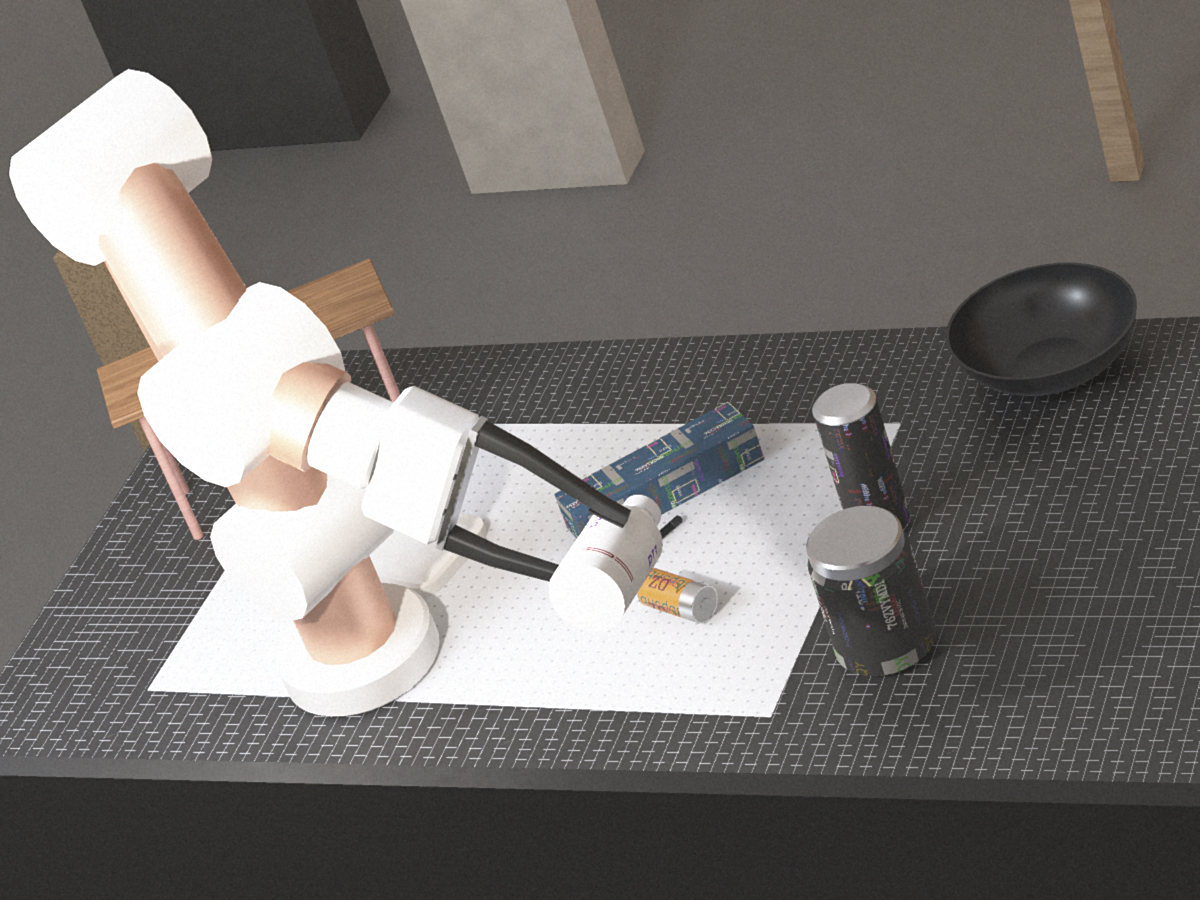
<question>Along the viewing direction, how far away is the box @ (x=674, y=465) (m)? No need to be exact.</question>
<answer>2.7 m.</answer>
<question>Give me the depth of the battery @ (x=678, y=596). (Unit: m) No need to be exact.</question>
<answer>2.6 m.</answer>
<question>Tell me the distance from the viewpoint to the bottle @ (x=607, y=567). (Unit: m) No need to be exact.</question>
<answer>2.2 m.</answer>
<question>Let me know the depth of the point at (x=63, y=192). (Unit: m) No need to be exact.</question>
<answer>2.4 m.</answer>
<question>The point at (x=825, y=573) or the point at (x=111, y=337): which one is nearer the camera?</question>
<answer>The point at (x=825, y=573).</answer>
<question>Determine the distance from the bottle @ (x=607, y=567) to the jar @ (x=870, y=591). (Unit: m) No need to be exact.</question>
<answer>0.3 m.</answer>
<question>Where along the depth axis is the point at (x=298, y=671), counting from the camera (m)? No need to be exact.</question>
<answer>2.6 m.</answer>
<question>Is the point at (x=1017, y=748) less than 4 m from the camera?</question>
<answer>Yes.</answer>
